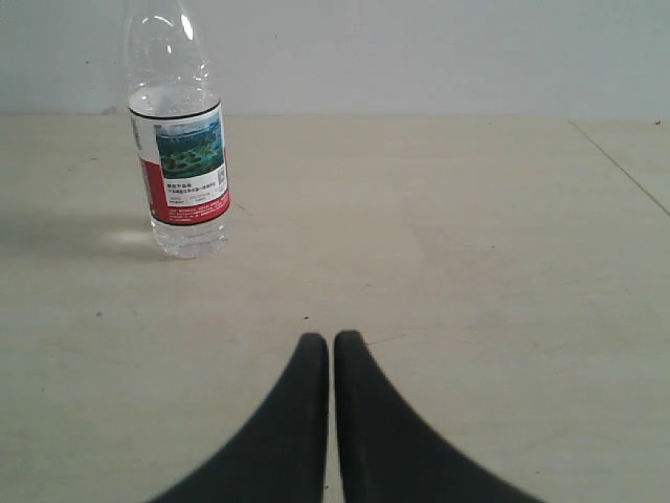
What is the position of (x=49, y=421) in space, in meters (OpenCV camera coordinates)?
(-0.158, 0.107, 0.290)

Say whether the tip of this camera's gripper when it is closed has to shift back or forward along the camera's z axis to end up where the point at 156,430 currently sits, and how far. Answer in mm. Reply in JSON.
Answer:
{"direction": "forward", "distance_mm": 170}

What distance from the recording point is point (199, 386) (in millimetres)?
316

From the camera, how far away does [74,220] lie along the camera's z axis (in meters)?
0.445

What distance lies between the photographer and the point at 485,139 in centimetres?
63.4

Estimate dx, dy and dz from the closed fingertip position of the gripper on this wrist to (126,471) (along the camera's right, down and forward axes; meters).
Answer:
(-0.107, 0.093, 0.150)

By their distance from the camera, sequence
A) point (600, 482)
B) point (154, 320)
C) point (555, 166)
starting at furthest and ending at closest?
point (555, 166), point (154, 320), point (600, 482)

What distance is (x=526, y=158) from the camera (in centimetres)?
59.9

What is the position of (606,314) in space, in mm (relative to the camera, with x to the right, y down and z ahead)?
(203, 63, 388)

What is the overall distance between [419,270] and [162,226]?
20.1cm

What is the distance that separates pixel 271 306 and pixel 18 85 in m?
0.476

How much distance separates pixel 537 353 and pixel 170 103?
0.958ft

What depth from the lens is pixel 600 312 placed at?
390 mm

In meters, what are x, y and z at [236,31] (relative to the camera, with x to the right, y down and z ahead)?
(-0.113, -0.231, 0.604)

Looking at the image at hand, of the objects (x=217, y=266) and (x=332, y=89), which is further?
(x=332, y=89)

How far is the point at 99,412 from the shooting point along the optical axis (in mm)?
298

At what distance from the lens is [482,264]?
430 mm

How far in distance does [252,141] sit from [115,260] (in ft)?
0.790

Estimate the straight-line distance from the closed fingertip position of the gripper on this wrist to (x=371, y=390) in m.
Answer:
0.032

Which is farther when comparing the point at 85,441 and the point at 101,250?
the point at 101,250

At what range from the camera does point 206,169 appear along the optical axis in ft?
1.131

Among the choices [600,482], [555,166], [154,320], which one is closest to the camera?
[600,482]

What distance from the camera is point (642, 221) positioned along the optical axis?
498mm

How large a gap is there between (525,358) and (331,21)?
0.438 meters

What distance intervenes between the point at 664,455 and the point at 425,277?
187 millimetres

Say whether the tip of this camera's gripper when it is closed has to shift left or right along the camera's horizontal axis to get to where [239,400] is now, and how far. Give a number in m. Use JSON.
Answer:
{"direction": "left", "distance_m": 0.056}

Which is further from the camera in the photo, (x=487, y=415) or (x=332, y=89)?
(x=332, y=89)
